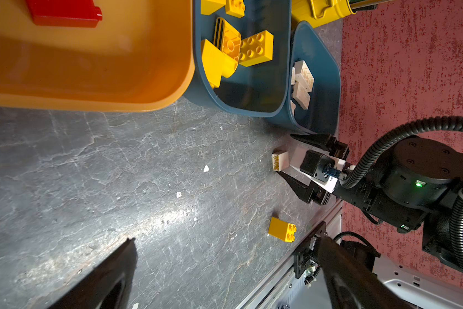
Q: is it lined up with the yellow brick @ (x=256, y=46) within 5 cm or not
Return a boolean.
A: False
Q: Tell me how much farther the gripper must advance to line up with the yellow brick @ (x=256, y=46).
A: 22.8 cm
